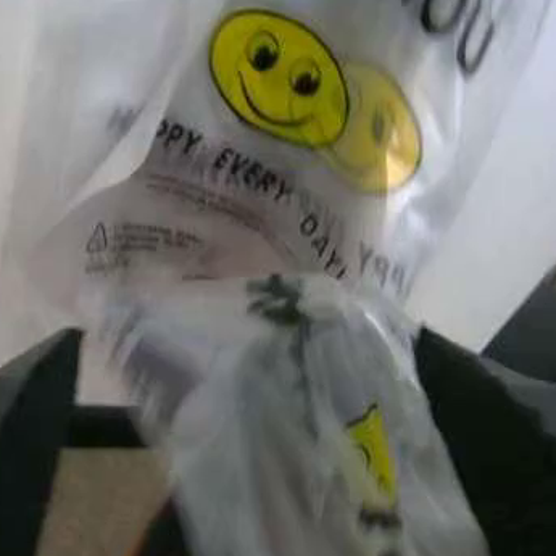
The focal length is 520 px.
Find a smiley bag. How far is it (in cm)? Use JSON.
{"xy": [281, 120], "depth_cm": 37.3}
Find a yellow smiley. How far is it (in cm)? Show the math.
Pixel: (278, 76)
Edges: (212, 50), (347, 103)
Span in the image = sqrt((347 - 212)**2 + (103 - 50)**2) = 145 px
Physical span ~ 9.9 cm
Distance from the camera = focal length * physical span / span in the image = 520 * 9.9 / 145 = 35.5 cm
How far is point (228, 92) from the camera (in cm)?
35.4
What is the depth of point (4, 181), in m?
0.374
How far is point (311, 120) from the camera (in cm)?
37.4
